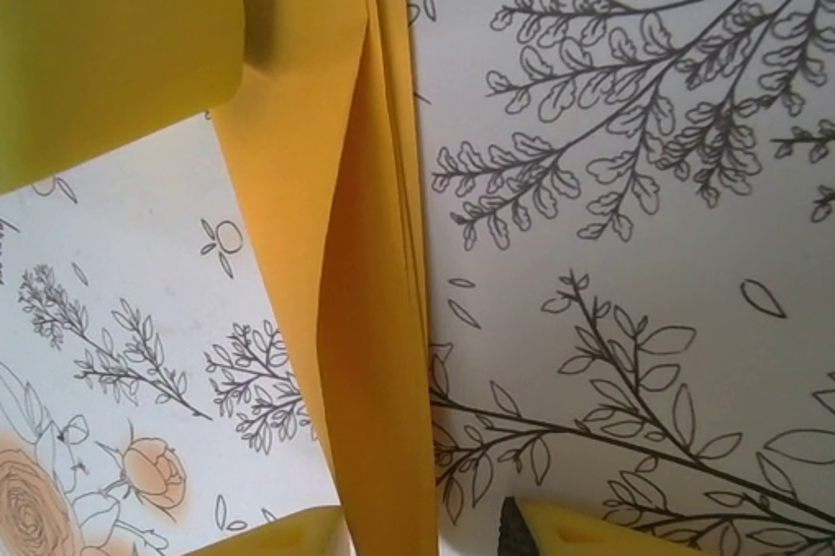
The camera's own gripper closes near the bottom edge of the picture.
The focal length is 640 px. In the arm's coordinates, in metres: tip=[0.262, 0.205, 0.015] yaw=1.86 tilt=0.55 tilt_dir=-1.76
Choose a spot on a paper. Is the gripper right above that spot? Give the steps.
Paper: at (369, 338)
Spot straight below the gripper: (439, 523)
Error right in the picture ≈ -0.011 m
Error up in the picture ≈ 0.027 m
Picture right, in the arm's axes = (cos(yaw), sin(yaw)) = (cos(1.86), sin(1.86)) = (-0.285, 0.958)
Picture up, in the arm's axes = (-sin(yaw), cos(yaw)) = (-0.958, -0.285)
Move = error right × picture right + error up × picture up = -0.011 × (-0.285, 0.958) + 0.027 × (-0.958, -0.285) = (-0.023, -0.018) m
New position = tip + move = (0.262, 0.205) + (-0.023, -0.018) = (0.239, 0.187) m
Distance to move = √((-0.023)² + (-0.018)²) = 0.029 m
Lined up (within 0.02 m)? 0.029 ≥ 0.02, so no
